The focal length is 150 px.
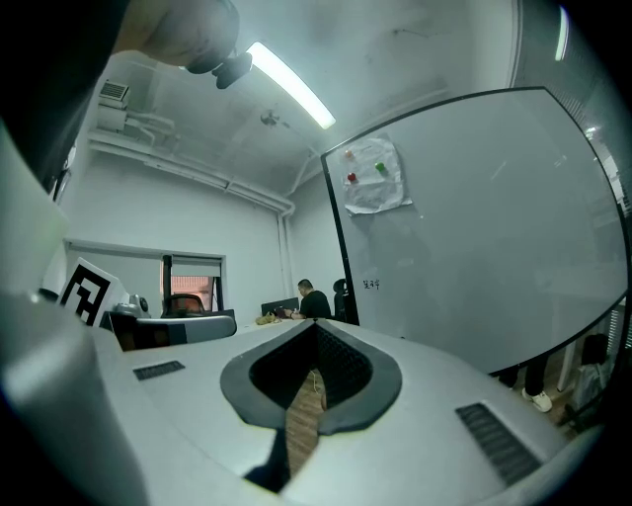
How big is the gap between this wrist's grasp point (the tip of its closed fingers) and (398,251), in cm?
37.3

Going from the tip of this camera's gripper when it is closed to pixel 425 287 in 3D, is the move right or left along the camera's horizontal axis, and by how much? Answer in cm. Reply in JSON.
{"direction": "right", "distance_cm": 29.9}

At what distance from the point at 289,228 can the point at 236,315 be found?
2.032 meters

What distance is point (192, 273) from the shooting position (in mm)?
1766

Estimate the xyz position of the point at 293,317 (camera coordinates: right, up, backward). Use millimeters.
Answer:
(-303, -956, -1975)

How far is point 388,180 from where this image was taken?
41.3 cm

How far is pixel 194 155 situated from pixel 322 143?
2308mm

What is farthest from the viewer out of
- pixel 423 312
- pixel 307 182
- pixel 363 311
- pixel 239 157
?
pixel 307 182

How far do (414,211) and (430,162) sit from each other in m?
0.169

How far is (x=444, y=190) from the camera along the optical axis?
32.0 cm

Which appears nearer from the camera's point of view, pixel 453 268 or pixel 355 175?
pixel 453 268

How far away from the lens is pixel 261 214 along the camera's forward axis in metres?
2.842

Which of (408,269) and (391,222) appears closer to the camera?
(408,269)

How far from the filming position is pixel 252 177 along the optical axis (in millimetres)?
2803

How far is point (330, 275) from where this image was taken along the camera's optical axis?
2.619 m

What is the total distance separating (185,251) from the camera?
5.440ft

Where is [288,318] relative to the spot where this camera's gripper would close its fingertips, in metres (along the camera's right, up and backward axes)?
(-0.398, -1.000, -2.029)

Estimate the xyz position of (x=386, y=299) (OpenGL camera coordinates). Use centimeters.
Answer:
(20.5, -14.4, -39.3)

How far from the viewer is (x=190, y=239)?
1743 millimetres

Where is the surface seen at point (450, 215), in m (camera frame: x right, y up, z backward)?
(0.362, 0.091, -0.311)

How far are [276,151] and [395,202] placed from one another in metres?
2.809

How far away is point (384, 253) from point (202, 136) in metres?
2.990

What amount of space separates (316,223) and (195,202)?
2166 mm

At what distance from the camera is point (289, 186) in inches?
122.38

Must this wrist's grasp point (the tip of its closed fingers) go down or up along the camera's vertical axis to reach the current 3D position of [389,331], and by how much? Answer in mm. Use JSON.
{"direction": "down", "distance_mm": 184}

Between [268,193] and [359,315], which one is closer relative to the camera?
[359,315]

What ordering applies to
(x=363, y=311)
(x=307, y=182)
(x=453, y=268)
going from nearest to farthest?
1. (x=453, y=268)
2. (x=363, y=311)
3. (x=307, y=182)
